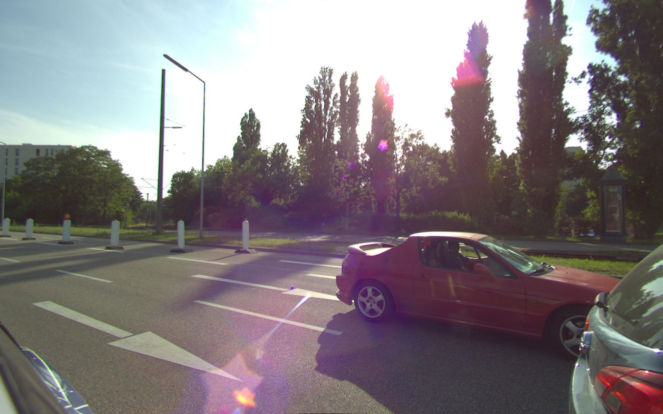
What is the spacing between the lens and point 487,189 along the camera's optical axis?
143 feet

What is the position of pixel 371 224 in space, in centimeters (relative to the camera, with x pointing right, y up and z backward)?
(448, -177, -3435)

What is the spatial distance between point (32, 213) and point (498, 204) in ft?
272

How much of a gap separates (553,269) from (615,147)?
3918cm

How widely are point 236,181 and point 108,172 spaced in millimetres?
27973

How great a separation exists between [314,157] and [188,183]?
30.0 m

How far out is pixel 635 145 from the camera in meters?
27.3

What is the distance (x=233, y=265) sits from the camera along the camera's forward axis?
10570mm

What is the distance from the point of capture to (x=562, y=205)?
37359 millimetres

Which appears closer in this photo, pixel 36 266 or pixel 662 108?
pixel 36 266

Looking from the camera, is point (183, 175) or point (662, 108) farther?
point (183, 175)

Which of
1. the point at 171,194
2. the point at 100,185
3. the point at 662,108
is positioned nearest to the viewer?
the point at 662,108

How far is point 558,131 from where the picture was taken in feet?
119

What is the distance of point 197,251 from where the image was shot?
1490 cm

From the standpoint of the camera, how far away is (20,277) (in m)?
8.59

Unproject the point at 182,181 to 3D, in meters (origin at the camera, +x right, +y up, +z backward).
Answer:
(-29.44, 4.83, -70.61)

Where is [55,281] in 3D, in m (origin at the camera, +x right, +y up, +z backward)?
(-6.34, -1.72, -8.06)

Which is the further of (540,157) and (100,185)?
(100,185)

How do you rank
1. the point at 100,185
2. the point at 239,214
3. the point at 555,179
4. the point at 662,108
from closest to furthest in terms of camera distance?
1. the point at 662,108
2. the point at 555,179
3. the point at 239,214
4. the point at 100,185

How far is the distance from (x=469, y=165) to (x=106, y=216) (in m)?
54.4

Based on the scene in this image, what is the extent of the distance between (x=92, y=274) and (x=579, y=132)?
37.3m

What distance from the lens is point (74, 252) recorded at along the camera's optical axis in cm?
1479

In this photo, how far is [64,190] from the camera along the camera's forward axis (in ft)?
195
